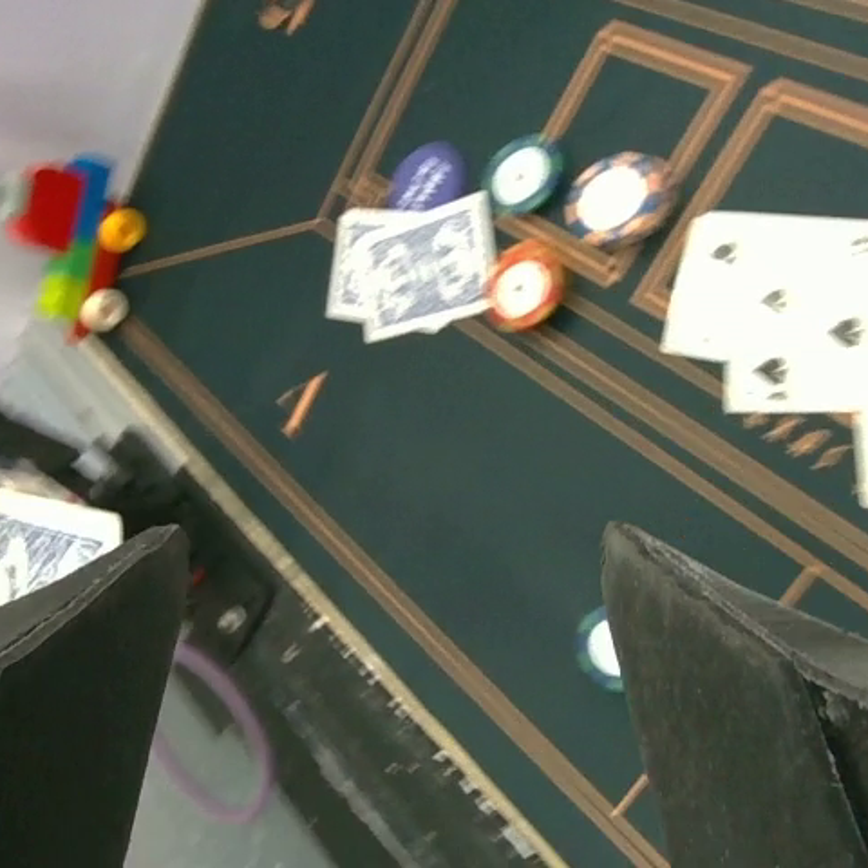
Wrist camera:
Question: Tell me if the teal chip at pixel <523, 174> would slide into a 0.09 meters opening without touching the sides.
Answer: yes

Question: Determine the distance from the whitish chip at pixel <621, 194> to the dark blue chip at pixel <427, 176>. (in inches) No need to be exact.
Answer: 5 inches

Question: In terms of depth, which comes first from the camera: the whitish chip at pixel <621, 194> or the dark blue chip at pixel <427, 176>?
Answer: the whitish chip

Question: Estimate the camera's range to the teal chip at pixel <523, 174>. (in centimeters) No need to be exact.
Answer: 40 centimeters

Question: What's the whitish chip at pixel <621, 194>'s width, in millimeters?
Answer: 45 millimeters

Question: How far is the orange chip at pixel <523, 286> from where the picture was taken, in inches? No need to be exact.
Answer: 15 inches

